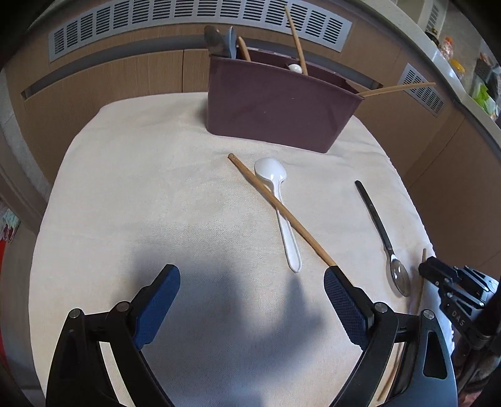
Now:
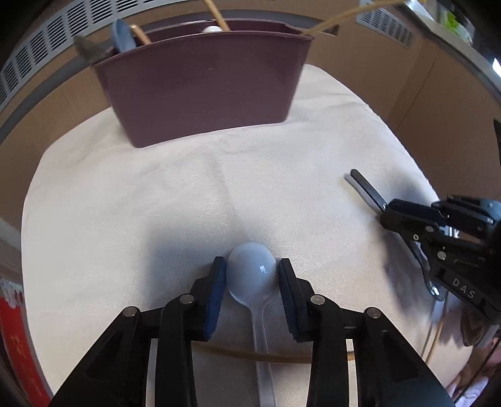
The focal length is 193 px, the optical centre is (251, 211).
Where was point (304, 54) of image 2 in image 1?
[354, 109]
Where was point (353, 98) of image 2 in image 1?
[379, 149]
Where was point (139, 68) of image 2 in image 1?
[246, 77]
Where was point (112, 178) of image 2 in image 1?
[188, 148]
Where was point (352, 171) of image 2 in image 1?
[367, 200]
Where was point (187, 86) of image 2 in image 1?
[271, 105]
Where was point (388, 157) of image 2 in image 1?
[394, 199]
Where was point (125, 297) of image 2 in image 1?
[183, 237]
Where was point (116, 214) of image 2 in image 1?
[189, 175]
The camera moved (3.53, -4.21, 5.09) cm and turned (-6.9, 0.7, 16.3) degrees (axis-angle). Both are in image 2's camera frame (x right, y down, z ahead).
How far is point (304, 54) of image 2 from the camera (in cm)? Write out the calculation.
In image 1: (354, 109)
Lens distortion: too large to triangulate
Depth by eye ≈ 12.2 cm
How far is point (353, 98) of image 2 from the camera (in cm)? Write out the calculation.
In image 1: (379, 149)
Lens distortion: too large to triangulate
Depth by eye ≈ 22.6 cm
